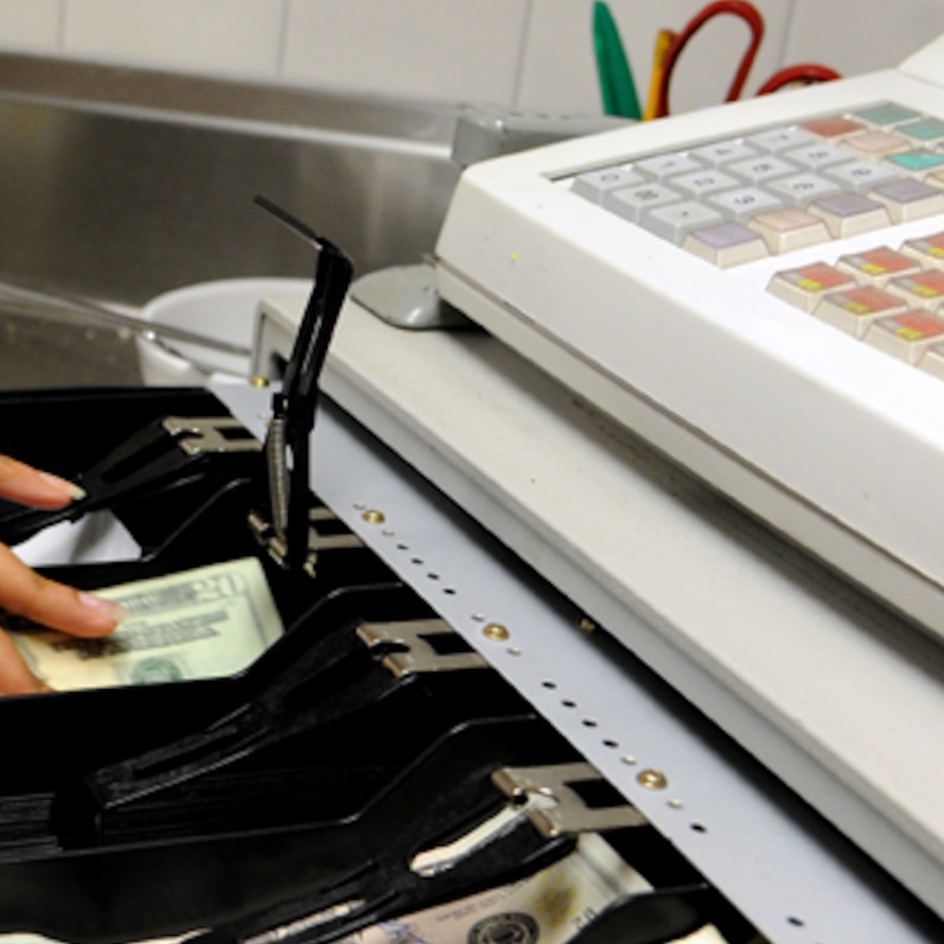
(1) Depth of the white bowl @ [211, 320] from the viewer?
Solution: approx. 85.6 cm
